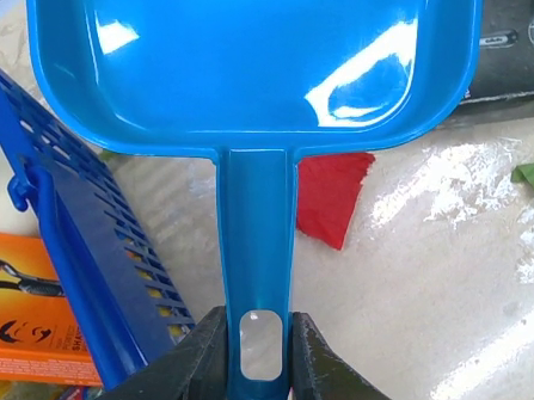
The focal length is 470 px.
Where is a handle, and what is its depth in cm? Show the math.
Position in the image: (257, 194)
Endpoints: (225, 288), (289, 288)
Size in pixels = 289 − 225 = 64 px
True size ≈ 1.8 cm
Depth = focal length × true size / size in pixels = 470 × 1.8 / 64 = 13.2 cm
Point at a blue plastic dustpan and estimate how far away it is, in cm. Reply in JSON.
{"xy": [253, 62], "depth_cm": 13.4}
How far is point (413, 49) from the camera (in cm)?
13.6
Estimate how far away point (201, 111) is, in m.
0.136
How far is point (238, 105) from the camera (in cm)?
13.6
